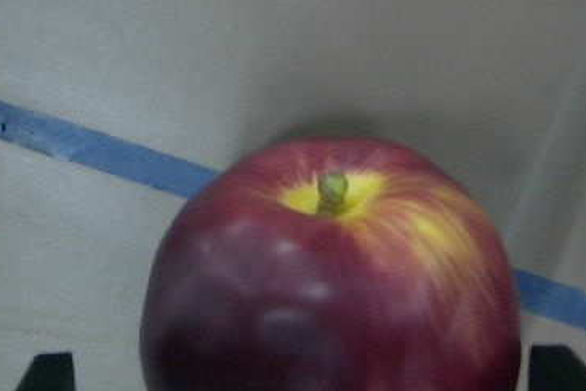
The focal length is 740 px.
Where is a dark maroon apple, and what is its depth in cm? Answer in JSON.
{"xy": [332, 324], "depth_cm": 13.3}
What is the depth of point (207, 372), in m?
0.14
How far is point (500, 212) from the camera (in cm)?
18.7
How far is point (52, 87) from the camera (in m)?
0.19
